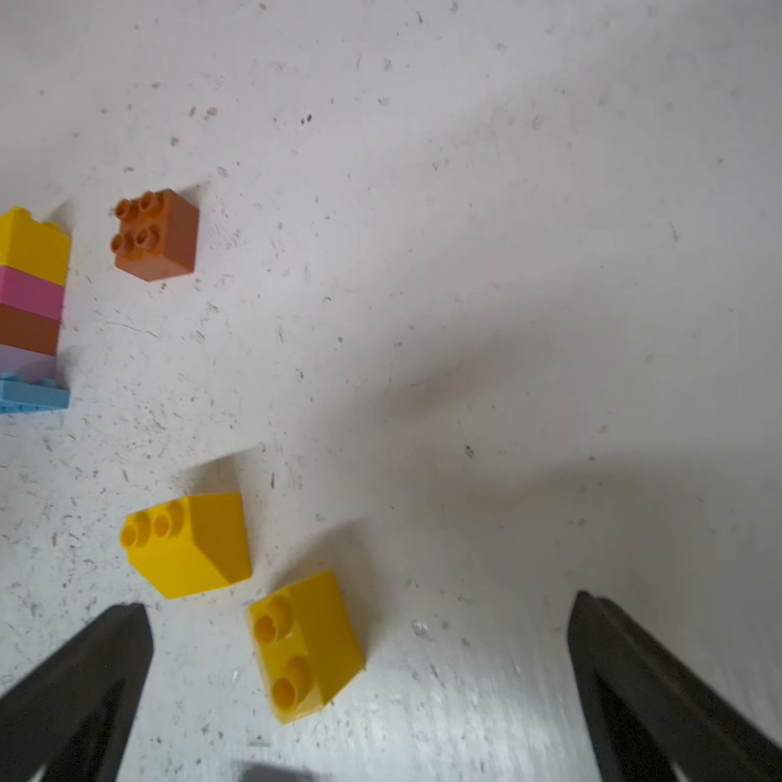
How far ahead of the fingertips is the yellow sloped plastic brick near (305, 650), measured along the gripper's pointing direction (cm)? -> 1.9
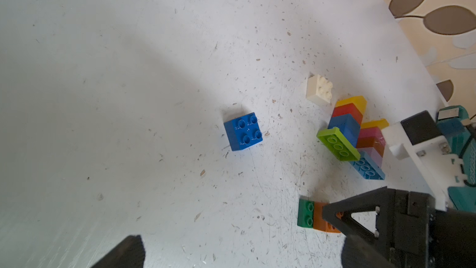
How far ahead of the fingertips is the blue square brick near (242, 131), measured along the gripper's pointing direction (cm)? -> 13.1
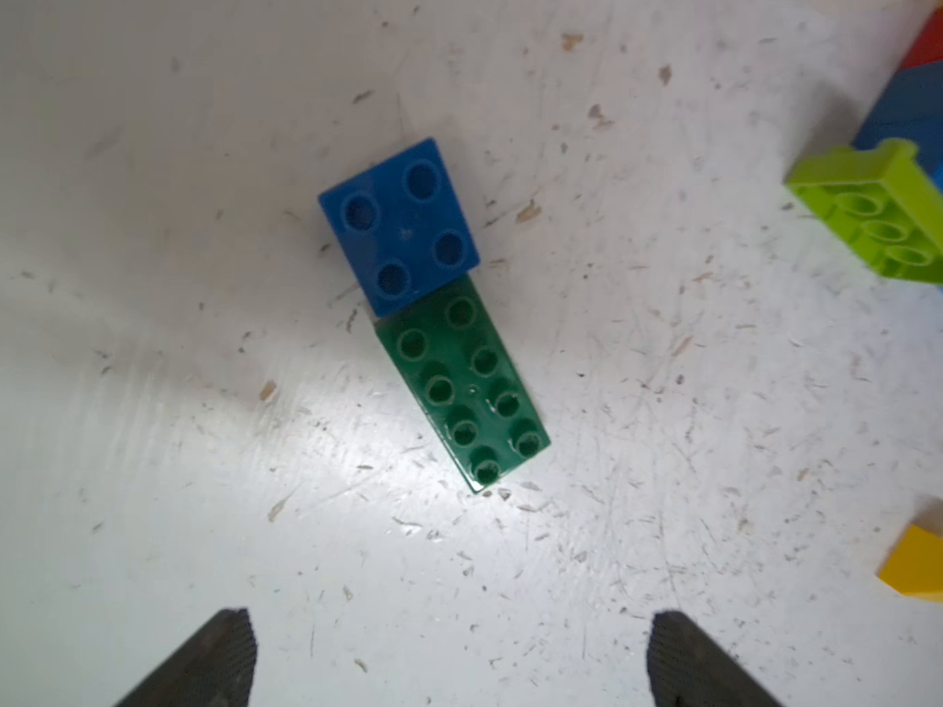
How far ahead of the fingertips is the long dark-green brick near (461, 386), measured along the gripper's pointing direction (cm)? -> 6.2
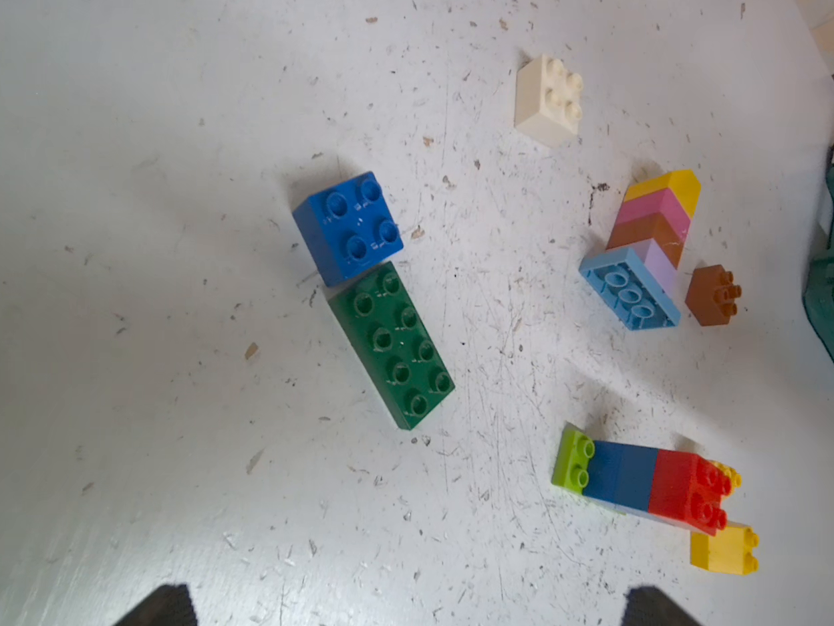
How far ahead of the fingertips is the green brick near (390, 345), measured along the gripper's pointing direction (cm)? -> 10.7
